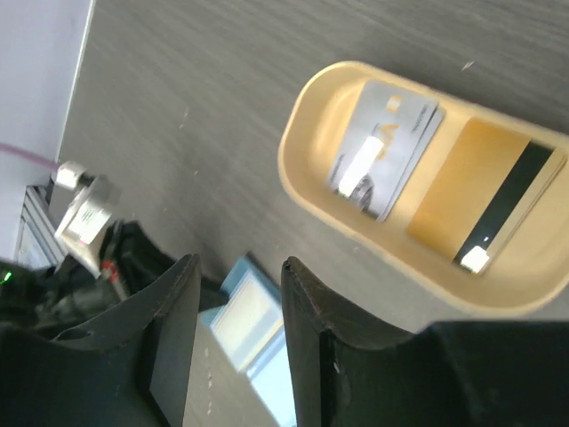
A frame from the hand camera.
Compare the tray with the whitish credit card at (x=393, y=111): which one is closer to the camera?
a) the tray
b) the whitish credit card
a
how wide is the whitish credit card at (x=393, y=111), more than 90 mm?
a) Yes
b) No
b
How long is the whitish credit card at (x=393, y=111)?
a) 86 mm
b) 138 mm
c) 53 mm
a
